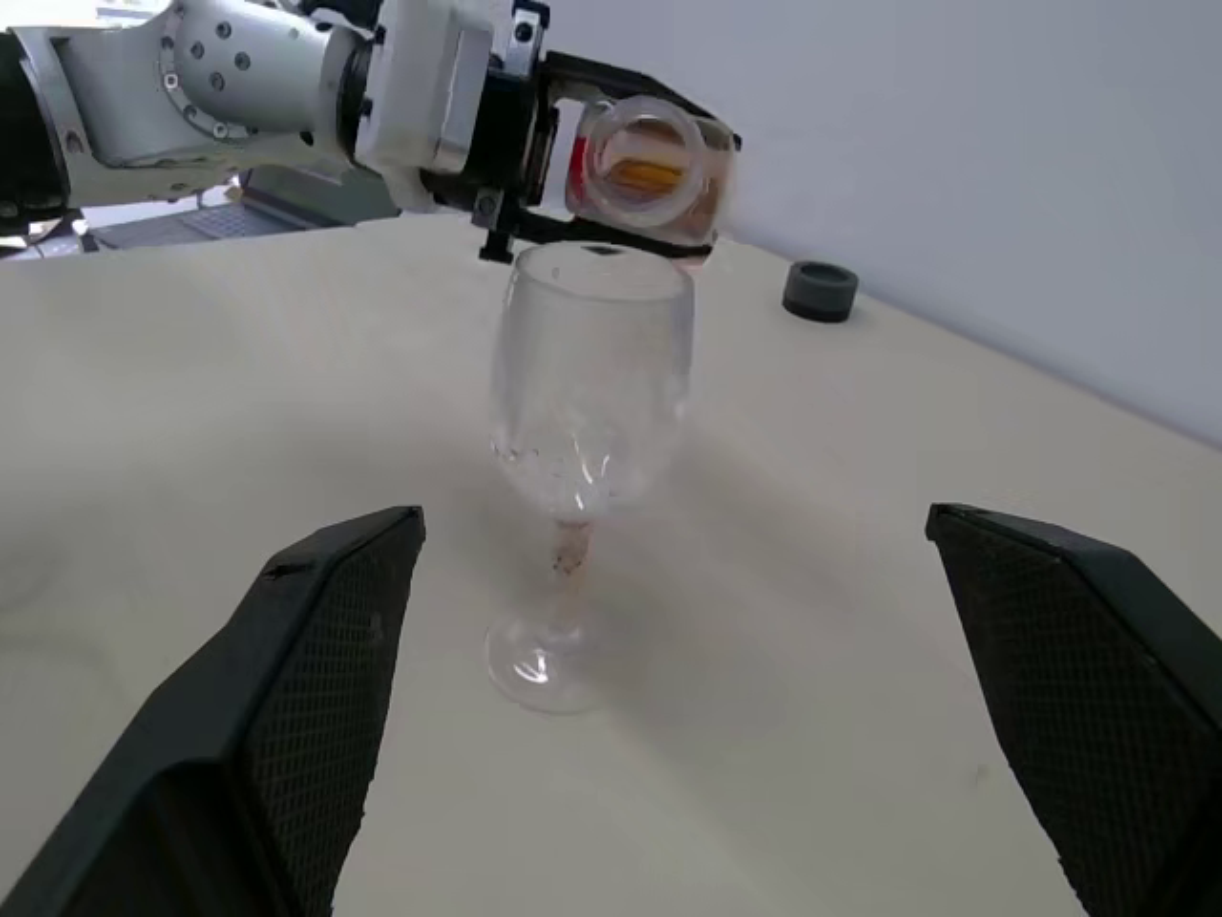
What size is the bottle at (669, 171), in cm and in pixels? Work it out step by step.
Actual size ≈ 5.5 cm
Edges: (574, 145), (729, 189)
Size in pixels = √((729 − 574)² + (189 − 145)²) = 161 px
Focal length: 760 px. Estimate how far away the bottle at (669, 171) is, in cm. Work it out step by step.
Distance from the camera = focal length × actual size / size in pixels = 760 × 5.5 / 161 = 26.0 cm
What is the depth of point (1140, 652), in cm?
6.5
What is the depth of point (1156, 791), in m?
0.063
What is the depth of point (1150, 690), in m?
0.064
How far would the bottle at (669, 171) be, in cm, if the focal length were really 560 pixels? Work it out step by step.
Distance from the camera = focal length × actual size / size in pixels = 560 × 5.5 / 161 = 19.1 cm
